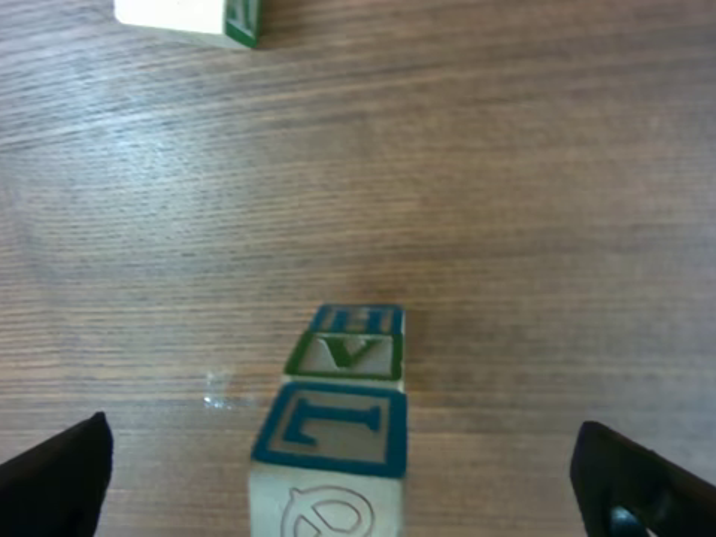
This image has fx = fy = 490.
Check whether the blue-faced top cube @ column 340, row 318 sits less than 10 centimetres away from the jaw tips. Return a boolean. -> True
